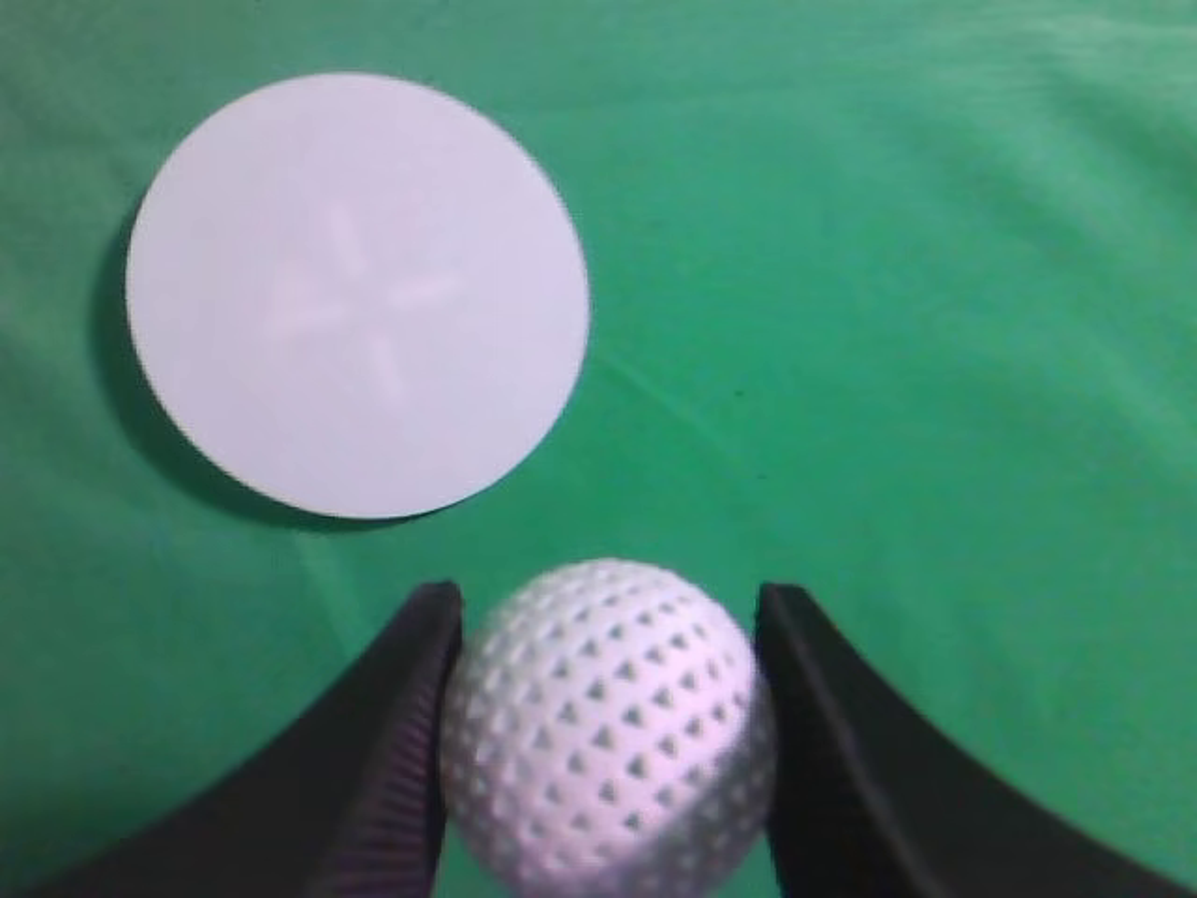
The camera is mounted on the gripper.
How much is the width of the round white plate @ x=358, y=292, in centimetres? Roughly 12 cm.
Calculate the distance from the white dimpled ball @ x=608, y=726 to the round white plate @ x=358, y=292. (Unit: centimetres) They're about 18 cm apart.
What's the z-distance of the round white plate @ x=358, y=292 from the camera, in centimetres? I'd say 25 cm.
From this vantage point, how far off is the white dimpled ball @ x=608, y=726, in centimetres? Somewhere near 9 cm.
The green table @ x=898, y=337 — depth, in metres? About 0.25 m.
